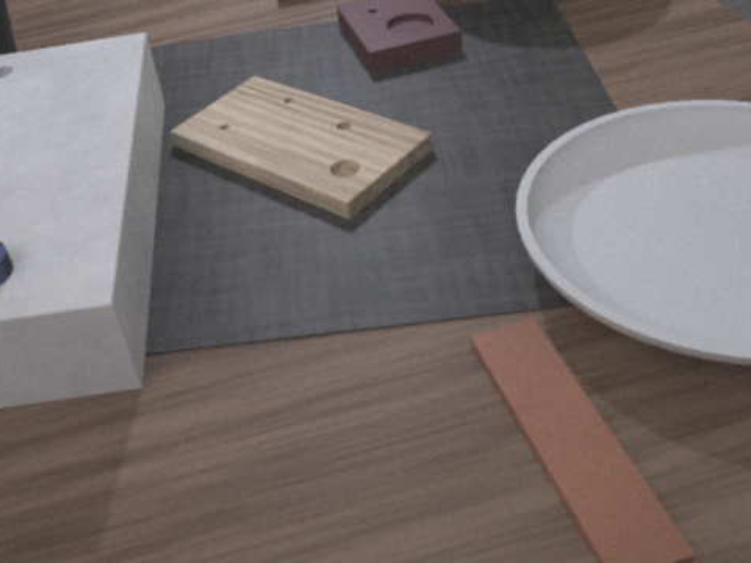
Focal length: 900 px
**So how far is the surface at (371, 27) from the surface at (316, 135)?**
10.1 cm

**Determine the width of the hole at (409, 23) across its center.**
2.5 cm

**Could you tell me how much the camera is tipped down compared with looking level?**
42 deg

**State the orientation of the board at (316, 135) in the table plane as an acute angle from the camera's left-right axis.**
38 deg

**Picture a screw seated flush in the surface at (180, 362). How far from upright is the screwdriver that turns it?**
0 deg

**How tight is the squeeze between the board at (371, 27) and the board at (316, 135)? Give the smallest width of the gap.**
4.2 cm

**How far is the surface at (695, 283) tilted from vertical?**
90 deg

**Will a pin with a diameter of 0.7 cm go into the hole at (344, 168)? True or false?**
true

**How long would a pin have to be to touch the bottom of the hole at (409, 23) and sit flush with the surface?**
0.3 cm

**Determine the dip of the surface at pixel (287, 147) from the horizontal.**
0 deg

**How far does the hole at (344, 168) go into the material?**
0.5 cm

